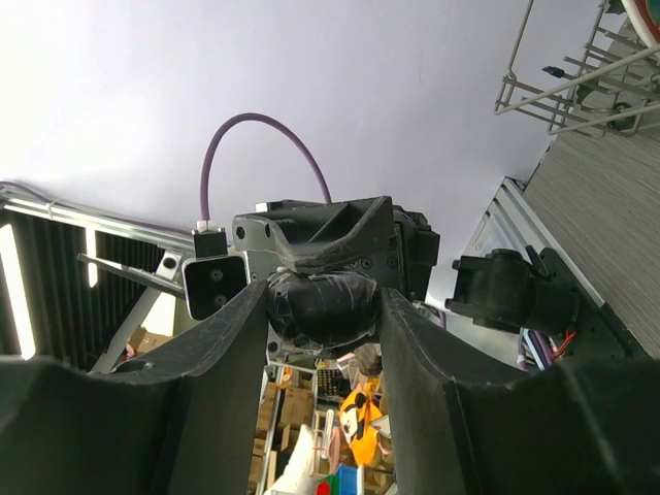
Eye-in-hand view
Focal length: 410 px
the spot at pixel <527, 290> distance from viewpoint (cm):
45
the spot at pixel <31, 306>-the spot at pixel <188, 256> closer to camera:
spot at pixel <188, 256>
line length the spot at pixel <31, 306> to the spot at pixel <188, 256> (cm):
294
the spot at pixel <562, 219> depth from viewpoint (cm):
55
lens-to-spot at pixel <402, 431> distance (cm):
10
Euclidean distance the spot at pixel <402, 431> to the spot at pixel <245, 355> (cm):
5
